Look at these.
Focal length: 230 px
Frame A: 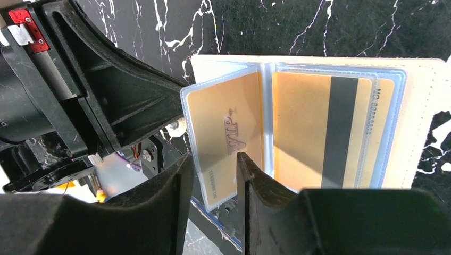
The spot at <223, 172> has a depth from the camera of 0.158 metres.
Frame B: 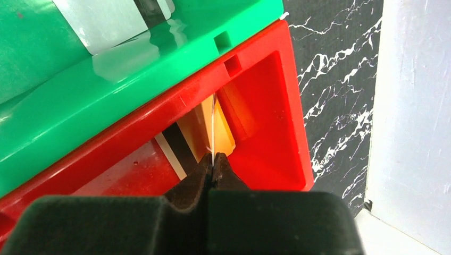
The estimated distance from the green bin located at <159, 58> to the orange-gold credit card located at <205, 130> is 0.105 metres.
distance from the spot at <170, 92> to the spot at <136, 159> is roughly 0.096 metres
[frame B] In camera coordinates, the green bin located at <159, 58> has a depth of 0.077 metres.
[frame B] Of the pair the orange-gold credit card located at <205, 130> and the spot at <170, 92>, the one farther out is the orange-gold credit card located at <205, 130>.
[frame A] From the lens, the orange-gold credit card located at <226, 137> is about 0.149 metres away.
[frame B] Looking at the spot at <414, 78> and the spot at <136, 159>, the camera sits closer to the spot at <136, 159>.
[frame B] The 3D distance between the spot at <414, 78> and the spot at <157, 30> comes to 0.366 metres.
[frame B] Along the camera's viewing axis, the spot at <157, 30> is 0.126 metres out.
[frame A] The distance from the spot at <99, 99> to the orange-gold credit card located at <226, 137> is 0.088 metres.
